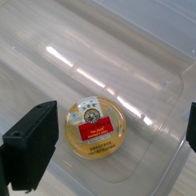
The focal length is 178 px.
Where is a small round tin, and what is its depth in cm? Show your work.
Location: (94, 127)
Edges: (64, 127), (126, 127)
Apparent size = 126 - 64 = 62 px
Physical size ≈ 6.9 cm
Depth = focal length · physical size / apparent size = 178 · 6.9 / 62 = 19.8 cm
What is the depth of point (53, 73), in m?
0.248
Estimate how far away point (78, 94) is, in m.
0.239
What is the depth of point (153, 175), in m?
0.208
